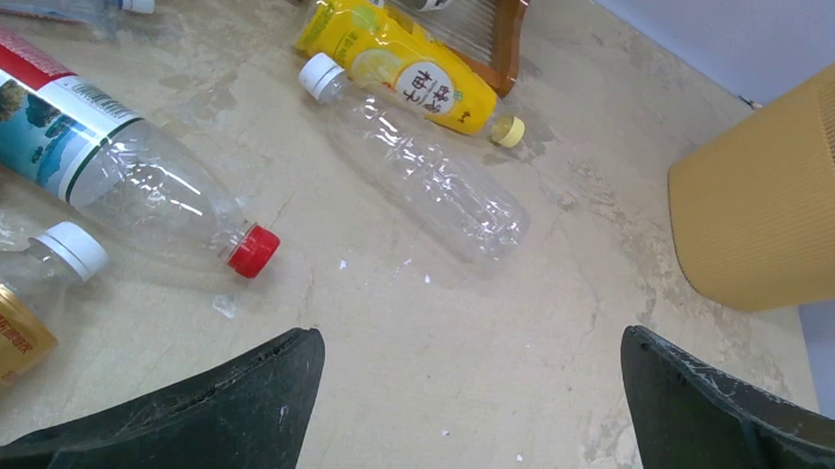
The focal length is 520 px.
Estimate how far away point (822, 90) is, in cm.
52.6
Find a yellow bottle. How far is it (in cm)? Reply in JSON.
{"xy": [355, 30], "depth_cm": 38.6}
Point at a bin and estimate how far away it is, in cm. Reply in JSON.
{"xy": [833, 202], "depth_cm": 48.9}
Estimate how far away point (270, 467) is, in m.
0.113
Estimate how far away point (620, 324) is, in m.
0.544
